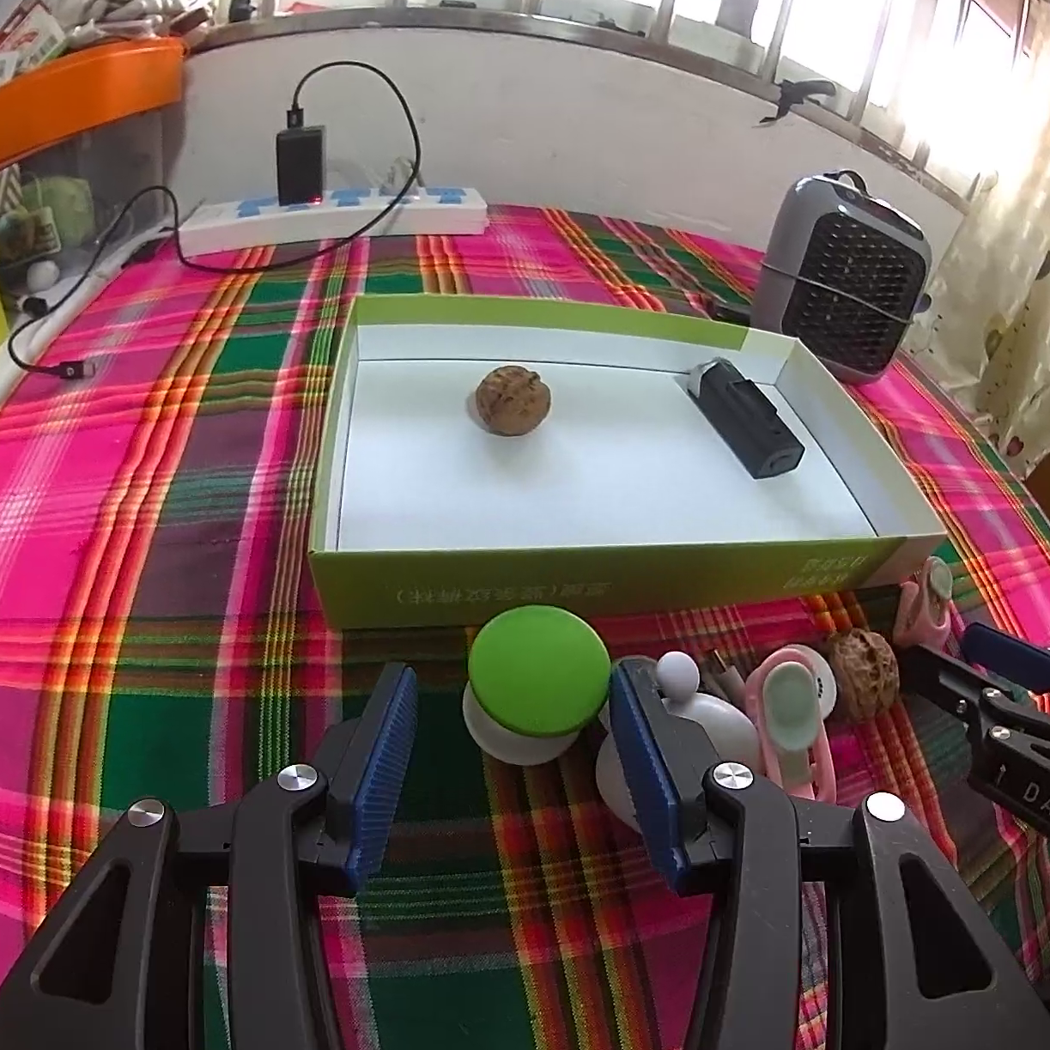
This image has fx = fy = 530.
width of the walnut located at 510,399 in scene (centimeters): 2.8
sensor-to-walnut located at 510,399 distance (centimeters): 19.5
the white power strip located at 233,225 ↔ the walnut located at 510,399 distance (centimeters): 31.1
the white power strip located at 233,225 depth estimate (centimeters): 31.5
